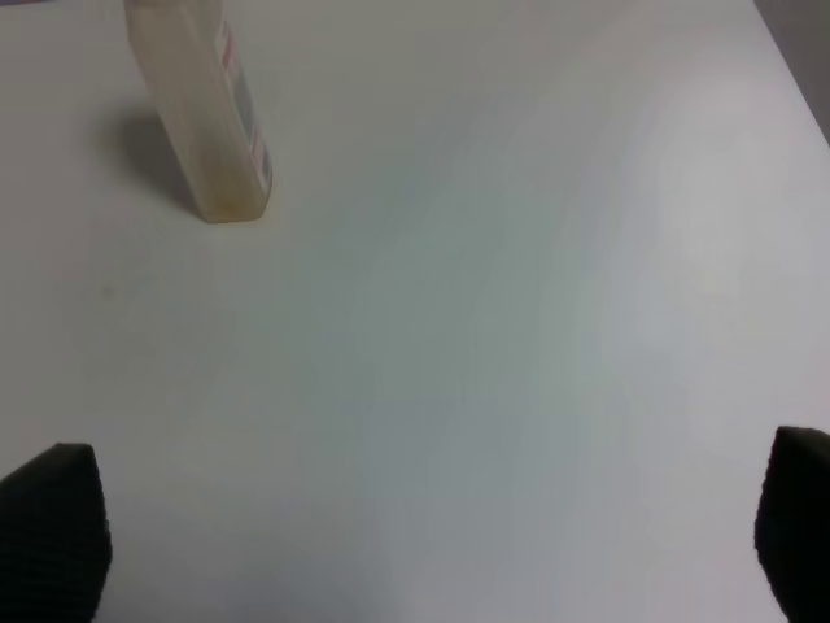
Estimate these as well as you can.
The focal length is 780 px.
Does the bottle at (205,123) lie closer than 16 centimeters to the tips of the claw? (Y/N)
N
